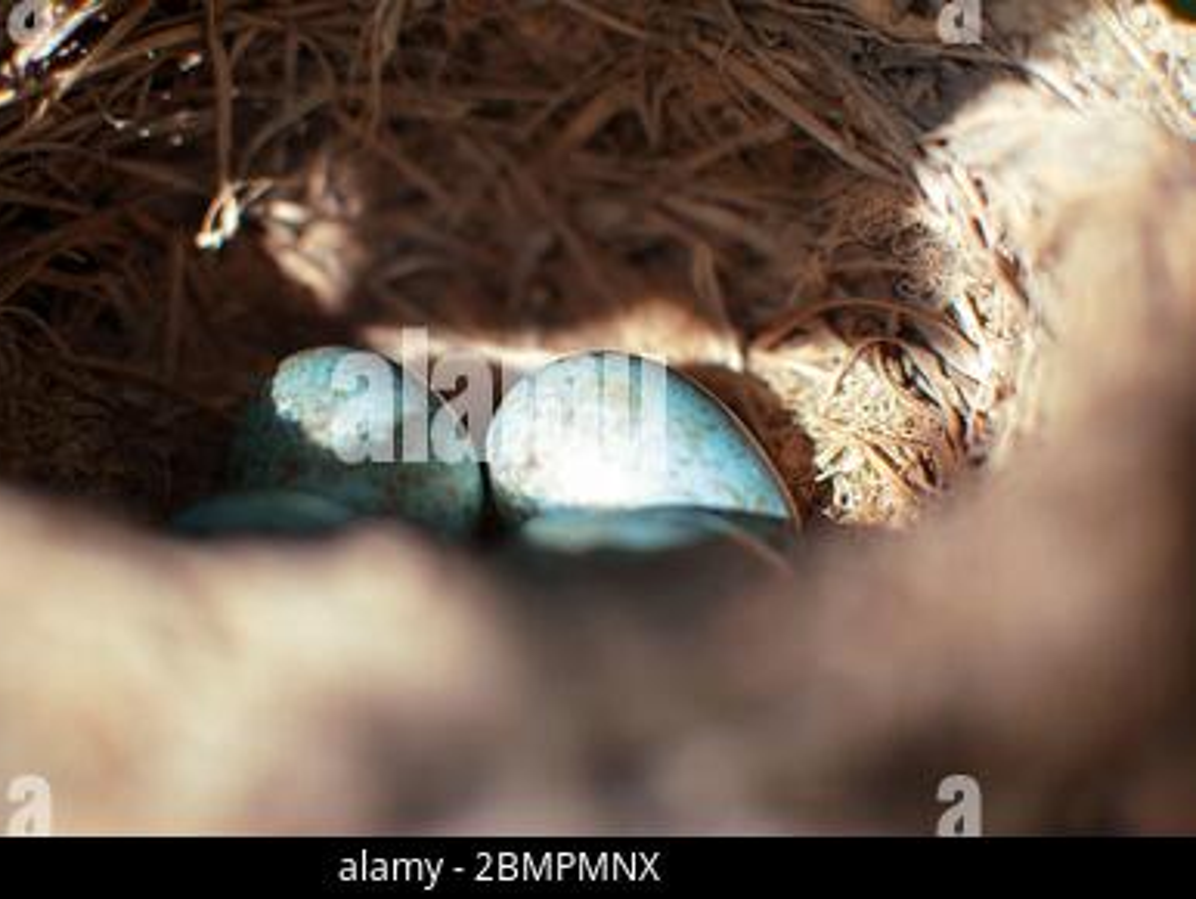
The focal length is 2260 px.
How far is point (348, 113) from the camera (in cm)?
23.8
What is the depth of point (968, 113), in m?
0.21
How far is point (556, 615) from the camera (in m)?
0.17
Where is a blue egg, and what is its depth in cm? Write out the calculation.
Location: (624, 444)
Opposite edges: (491, 426), (773, 466)
Size in pixels = √((773 − 491)² + (466 − 426)²) = 285 px
Physical size ≈ 2.6 cm
Depth = focal length × physical size ÷ size in pixels = 2260 × 2.6 ÷ 285 = 20.6 cm
